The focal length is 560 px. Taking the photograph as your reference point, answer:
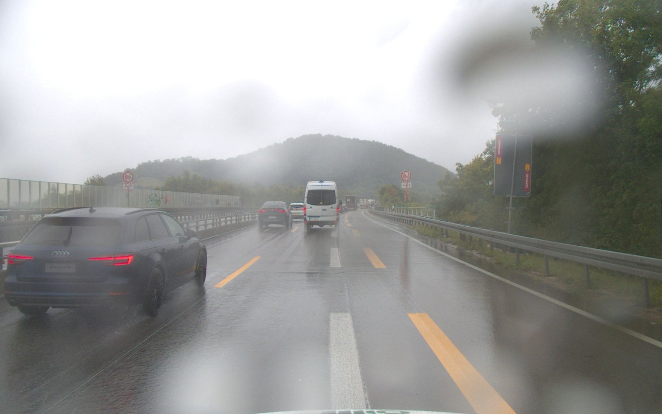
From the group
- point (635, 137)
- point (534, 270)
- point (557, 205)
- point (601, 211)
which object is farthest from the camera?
point (557, 205)

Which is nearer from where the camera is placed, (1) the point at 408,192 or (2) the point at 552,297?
(2) the point at 552,297

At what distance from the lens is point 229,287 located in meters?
10.5

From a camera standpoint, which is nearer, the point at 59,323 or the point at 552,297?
the point at 59,323

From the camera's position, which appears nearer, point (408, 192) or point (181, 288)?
point (181, 288)

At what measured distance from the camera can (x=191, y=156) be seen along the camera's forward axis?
37439 mm

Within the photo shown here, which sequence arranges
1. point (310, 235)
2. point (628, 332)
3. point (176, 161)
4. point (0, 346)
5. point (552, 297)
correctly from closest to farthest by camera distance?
point (0, 346), point (628, 332), point (552, 297), point (310, 235), point (176, 161)

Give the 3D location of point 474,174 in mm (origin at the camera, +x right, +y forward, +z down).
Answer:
(11770, 47397, -2387)

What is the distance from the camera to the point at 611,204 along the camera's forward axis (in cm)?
1813

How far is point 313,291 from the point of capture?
29583mm

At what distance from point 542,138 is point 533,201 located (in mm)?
2494

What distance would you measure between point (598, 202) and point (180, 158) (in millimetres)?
27006

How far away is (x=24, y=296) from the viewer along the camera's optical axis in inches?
236

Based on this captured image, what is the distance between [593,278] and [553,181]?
516 inches

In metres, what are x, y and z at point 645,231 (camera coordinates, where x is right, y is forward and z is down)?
(8.37, 15.05, 0.72)

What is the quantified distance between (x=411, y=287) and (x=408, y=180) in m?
6.94

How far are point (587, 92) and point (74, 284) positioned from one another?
61.3ft

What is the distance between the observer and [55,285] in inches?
240

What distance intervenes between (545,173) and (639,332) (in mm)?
16547

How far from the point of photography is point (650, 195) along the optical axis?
1516 centimetres

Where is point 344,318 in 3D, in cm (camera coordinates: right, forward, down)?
(11, 764, 150)

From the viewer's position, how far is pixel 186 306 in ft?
27.3

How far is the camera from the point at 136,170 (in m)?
36.4
